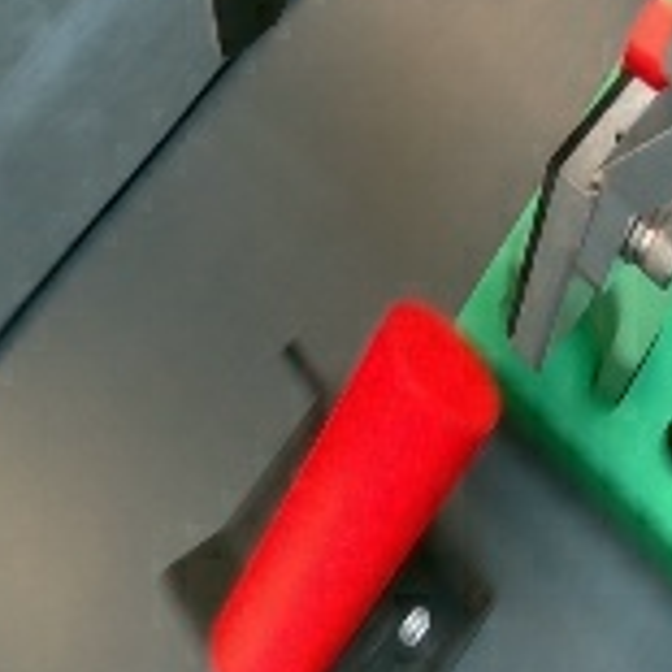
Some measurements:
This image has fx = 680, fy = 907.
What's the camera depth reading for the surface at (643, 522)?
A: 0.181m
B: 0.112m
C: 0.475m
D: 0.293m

D

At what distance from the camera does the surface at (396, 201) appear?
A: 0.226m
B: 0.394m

B

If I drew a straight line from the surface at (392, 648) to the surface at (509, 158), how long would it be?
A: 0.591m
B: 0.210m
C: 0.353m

B

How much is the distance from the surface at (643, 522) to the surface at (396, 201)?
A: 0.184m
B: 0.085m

A

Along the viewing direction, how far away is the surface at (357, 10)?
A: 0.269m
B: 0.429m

B

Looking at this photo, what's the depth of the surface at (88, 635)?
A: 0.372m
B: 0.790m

A

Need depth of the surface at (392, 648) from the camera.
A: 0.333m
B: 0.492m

A

